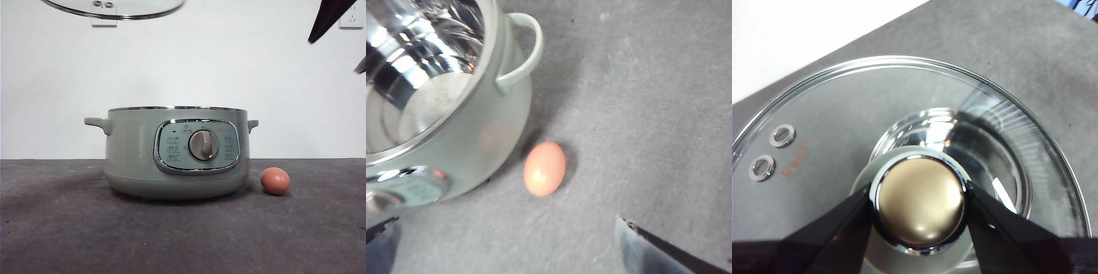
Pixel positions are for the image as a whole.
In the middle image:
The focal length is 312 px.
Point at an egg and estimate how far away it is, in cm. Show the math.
Location: (544, 168)
Edges: (544, 141), (544, 195)
Span in pixels = 195 − 141 = 54 px
Real span ≈ 5.6 cm
Distance = focal length × real span ÷ span in pixels = 312 × 5.6 ÷ 54 = 32.4 cm
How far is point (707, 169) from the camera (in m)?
0.30
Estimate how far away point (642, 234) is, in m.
0.12
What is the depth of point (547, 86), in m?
0.39
